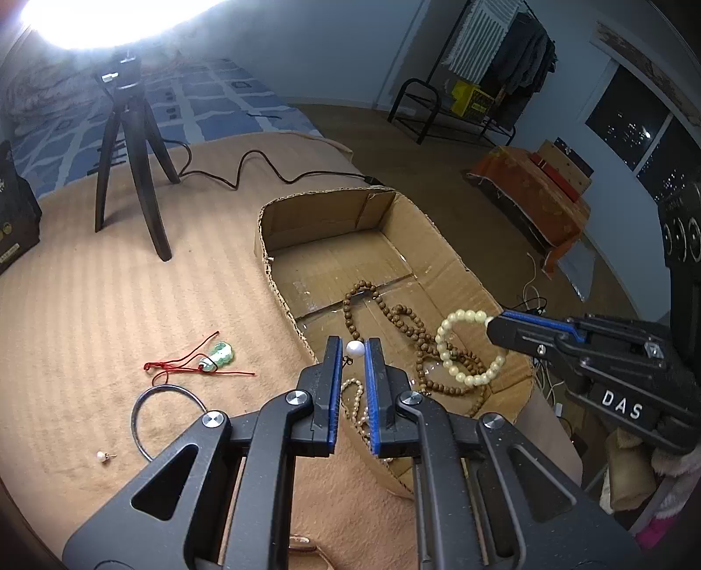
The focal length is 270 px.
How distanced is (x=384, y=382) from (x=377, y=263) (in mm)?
213

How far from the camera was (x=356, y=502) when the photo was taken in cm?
15.3

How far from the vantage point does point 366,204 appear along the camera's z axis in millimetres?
289

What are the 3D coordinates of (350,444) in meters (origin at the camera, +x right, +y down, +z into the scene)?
(-0.001, 0.132, 0.183)

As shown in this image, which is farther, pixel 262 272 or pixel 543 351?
pixel 262 272

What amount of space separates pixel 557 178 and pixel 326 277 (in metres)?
1.72

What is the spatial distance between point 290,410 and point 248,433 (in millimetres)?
15

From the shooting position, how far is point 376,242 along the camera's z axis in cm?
31.6

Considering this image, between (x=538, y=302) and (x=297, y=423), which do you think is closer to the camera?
(x=297, y=423)

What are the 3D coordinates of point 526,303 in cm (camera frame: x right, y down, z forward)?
(69.1, 10.6, 90.1)

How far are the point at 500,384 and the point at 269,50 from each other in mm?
1677

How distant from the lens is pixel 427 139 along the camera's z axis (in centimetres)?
164.9

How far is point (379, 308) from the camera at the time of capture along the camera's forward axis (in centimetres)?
26.3

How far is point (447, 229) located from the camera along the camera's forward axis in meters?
1.01

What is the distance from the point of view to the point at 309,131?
497 mm

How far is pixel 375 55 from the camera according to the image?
1.35 m

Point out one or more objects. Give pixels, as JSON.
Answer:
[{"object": "ribbed cloth", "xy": [110, 298]}, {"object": "tan bed cover", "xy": [88, 307]}, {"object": "pale bead bracelet", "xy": [469, 347]}, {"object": "white pearl", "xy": [355, 347]}]

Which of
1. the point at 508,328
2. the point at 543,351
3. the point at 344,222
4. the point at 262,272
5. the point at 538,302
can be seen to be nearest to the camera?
the point at 543,351
